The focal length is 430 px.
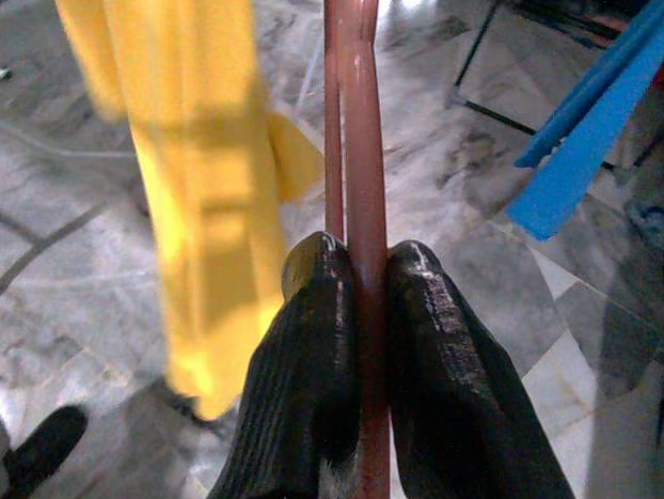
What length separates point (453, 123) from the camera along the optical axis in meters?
1.188

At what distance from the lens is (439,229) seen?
3.284 feet

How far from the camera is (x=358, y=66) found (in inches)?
4.08

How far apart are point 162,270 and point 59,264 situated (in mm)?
690

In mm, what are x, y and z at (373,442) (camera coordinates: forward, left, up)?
(76, -7, -34)

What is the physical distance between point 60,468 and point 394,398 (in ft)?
2.680

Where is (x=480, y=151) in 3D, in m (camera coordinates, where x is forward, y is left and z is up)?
(1.148, -0.398, 0.262)

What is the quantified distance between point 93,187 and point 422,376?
1.037 metres

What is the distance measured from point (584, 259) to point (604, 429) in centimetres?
37.9

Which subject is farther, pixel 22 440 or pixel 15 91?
pixel 15 91

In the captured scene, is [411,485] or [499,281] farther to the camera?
[499,281]

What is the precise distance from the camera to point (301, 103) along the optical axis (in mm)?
1107

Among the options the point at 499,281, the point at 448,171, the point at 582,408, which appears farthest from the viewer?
the point at 448,171

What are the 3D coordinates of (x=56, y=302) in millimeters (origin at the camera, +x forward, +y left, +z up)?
(814, 520, -100)

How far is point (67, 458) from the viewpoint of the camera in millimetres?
692

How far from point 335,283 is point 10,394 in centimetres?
88.2

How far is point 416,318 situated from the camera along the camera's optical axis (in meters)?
0.067

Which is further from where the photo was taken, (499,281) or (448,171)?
(448,171)

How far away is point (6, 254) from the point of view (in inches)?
33.29

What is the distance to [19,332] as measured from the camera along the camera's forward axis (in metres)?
0.781

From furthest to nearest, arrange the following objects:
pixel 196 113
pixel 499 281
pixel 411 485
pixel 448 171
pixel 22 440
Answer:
1. pixel 448 171
2. pixel 499 281
3. pixel 22 440
4. pixel 196 113
5. pixel 411 485

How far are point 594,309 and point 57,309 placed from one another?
1.087 meters

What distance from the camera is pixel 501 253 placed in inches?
38.73
